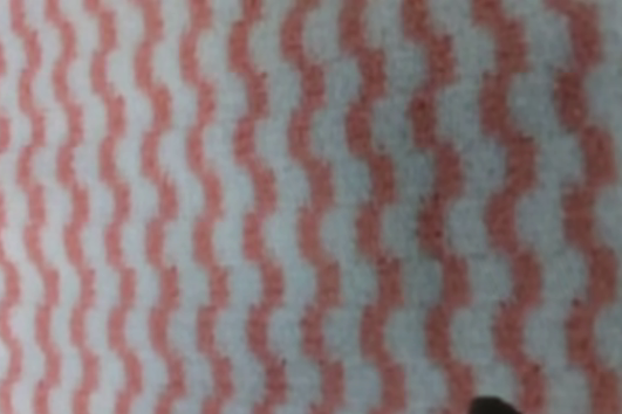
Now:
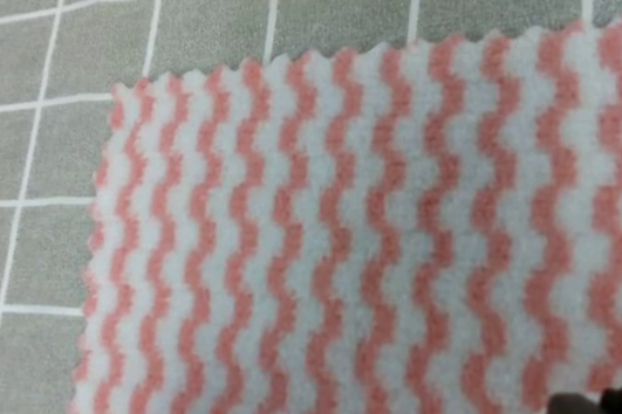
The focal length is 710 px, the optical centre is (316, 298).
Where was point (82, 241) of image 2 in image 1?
out of view
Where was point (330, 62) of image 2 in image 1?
out of view
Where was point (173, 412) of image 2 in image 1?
[18, 91]
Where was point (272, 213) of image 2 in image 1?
out of view
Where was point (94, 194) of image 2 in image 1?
out of view
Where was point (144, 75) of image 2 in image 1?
out of view
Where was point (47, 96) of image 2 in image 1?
out of view
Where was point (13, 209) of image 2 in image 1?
out of view
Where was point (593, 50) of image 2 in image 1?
out of view
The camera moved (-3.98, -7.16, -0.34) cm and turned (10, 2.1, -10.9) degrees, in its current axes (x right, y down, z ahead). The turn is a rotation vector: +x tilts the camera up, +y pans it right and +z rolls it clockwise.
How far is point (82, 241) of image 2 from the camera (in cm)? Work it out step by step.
Match in image 1: out of view, so can't triangulate
Depth by eye ≈ 24.0 cm
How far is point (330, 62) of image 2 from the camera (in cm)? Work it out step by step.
Match in image 1: out of view, so can't triangulate
Depth by eye ≈ 21.4 cm
